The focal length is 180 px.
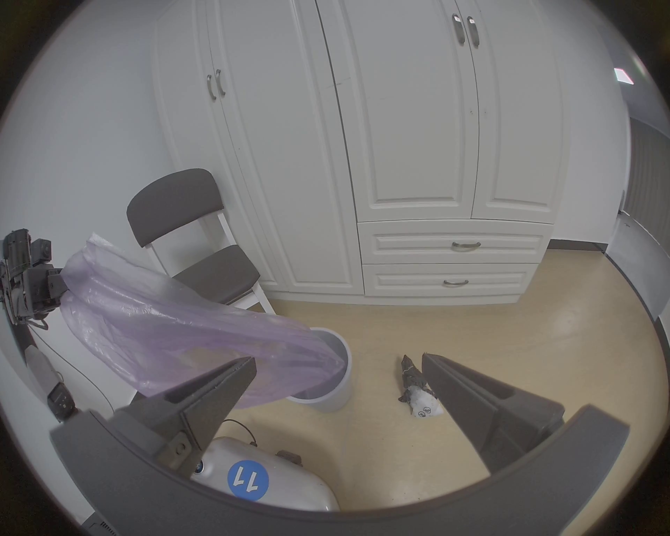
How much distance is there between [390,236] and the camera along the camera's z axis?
62.8 cm

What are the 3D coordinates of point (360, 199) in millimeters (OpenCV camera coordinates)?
(87, -227, 574)

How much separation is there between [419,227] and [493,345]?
58.7 centimetres

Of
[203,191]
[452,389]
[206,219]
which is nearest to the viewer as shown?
[452,389]

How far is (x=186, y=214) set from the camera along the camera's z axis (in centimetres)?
56.3

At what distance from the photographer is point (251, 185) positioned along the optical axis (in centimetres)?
61.5

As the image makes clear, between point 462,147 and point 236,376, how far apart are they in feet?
2.166

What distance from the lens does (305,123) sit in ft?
1.485

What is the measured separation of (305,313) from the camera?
0.922 meters

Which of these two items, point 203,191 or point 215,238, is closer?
point 203,191

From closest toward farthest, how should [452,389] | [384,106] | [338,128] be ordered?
[452,389] → [384,106] → [338,128]

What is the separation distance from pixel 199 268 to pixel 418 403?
2.932ft

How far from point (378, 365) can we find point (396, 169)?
0.688m

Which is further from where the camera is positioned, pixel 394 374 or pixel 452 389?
pixel 394 374

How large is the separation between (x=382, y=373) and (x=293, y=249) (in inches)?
24.15

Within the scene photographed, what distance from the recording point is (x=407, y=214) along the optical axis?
1.857 ft

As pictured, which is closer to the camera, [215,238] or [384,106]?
[384,106]

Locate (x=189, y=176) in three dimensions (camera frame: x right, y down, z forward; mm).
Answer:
(-557, -351, 528)

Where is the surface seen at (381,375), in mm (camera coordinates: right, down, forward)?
(175, 397, 602)

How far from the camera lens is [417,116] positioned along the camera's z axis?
0.379 m

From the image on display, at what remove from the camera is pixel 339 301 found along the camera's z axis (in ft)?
3.016

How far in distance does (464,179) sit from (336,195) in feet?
1.367

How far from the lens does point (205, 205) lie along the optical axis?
59.6 centimetres
